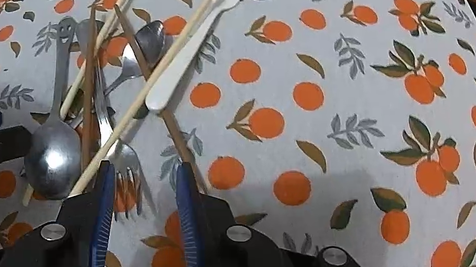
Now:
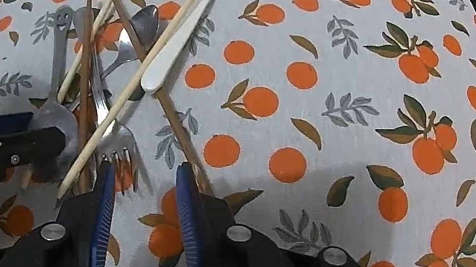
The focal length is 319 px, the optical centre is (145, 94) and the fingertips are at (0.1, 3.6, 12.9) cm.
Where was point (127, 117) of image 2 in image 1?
[131, 136]
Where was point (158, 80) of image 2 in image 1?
[163, 99]
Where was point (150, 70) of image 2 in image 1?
[155, 88]
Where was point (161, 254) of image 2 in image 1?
out of view
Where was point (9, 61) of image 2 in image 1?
[10, 72]
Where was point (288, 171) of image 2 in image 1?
[293, 194]
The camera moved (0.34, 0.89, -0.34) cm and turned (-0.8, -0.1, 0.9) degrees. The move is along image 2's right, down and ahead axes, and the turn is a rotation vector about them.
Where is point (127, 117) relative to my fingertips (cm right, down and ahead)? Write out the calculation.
In image 1: (131, 136)
Lens distortion: small
Without the rotation = (131, 136) rotated by (0.8, 0.1, -0.9) degrees = (132, 132)
Parallax in y = 132 − 117 = 15 px
Pixels from centre = 132 − 94 = 38 px
Depth = (focal length × move down − pixels from centre × move ahead) ÷ parallax = (319 × 0.89 − 38 × (-0.34)) ÷ 15 = (283.91 − (-12.92)) ÷ 15 = 296.83 ÷ 15 = 19.8 cm
Right of the camera = (x − centre x) × depth ÷ focal length = (127 − 145) × 19.8 ÷ 319 = -1.1 cm
Down from the camera = (y − centre y) × depth ÷ focal length = (117 − 94) × 19.8 ÷ 319 = 1.4 cm
From the fingertips = (right, down, depth) − fingertips = (-1.1, 1.4, 19.8) − (0.1, 3.6, 12.9) = (-1.2, -2.2, 6.9) cm
Between the fingers? no
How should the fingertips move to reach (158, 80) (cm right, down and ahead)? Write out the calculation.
In image 1: (163, 99)
Lens distortion: small
Without the rotation = (163, 99) rotated by (0.8, 0.1, -0.9) degrees = (164, 94)
Parallax in y = 94 − 80 = 14 px
Pixels from centre = 94 − 94 = 0 px
Depth = (focal length × move down − pixels from centre × move ahead) ÷ parallax = (319 × 0.89 − 0 × (-0.34)) ÷ 14 = (283.91 − 0) ÷ 14 = 283.91 ÷ 14 = 20.3 cm
Right of the camera = (x − centre x) × depth ÷ focal length = (158 − 145) × 20.3 ÷ 319 = 0.8 cm
Down from the camera = (y − centre y) × depth ÷ focal length = (80 − 94) × 20.3 ÷ 319 = -0.9 cm
From the fingertips = (right, down, depth) − fingertips = (0.8, -0.9, 20.3) − (0.1, 3.6, 12.9) = (0.7, -4.5, 7.4) cm
Between the fingers? no
